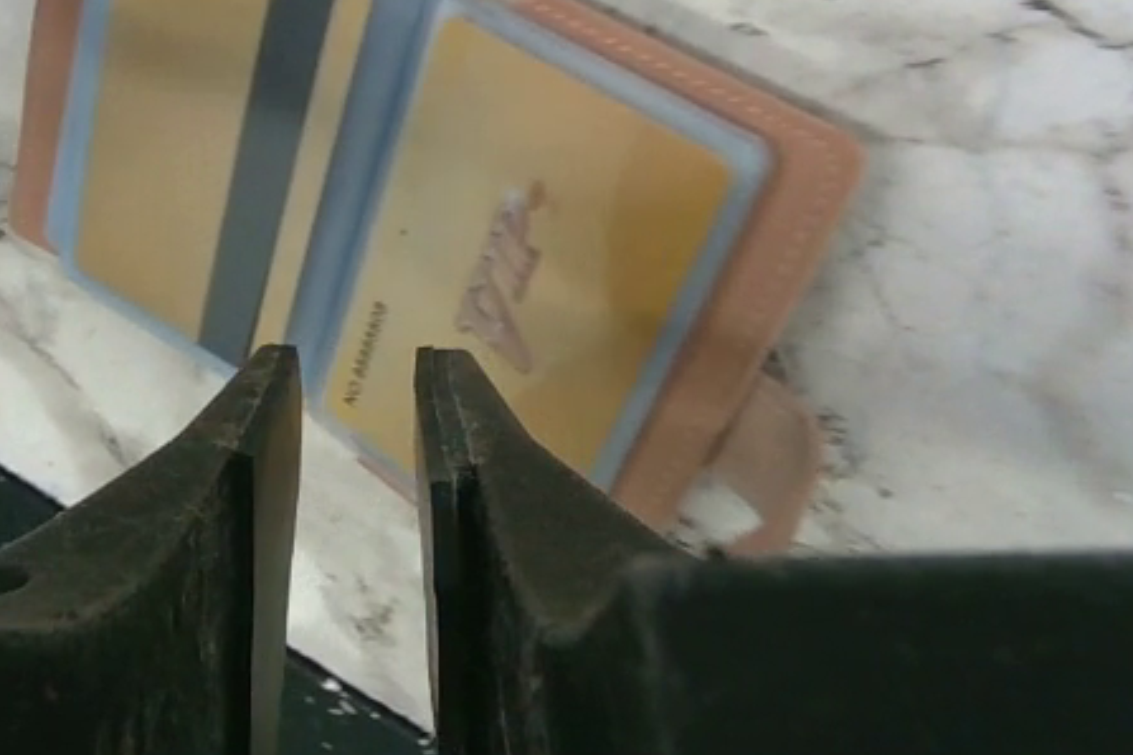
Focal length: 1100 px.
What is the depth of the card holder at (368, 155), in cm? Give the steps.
Real span: about 15.6 cm
Edge pixels: (39, 14), (761, 377)
Span in the image = sqrt((761 - 39)^2 + (377 - 14)^2) = 808 px
Depth = focal length * real span / span in the image = 1100 * 15.6 / 808 = 21.2 cm
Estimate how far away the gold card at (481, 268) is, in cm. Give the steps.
Real span: about 5.4 cm
Edge pixels: (375, 215), (654, 354)
Span in the image = sqrt((654 - 375)^2 + (354 - 215)^2) = 312 px
Depth = focal length * real span / span in the image = 1100 * 5.4 / 312 = 19.0 cm
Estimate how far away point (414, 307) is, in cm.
20.0
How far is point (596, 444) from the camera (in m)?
0.192
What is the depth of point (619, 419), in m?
0.188
